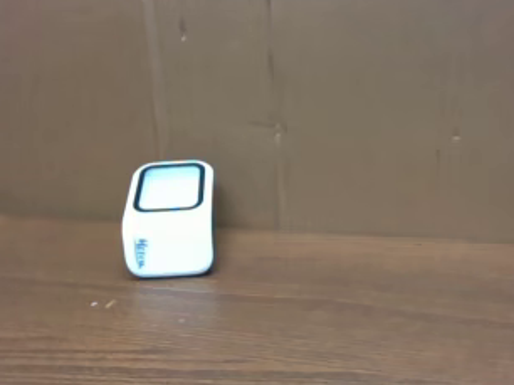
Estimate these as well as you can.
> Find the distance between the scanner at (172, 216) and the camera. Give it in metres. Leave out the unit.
0.544
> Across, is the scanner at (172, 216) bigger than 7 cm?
Yes.
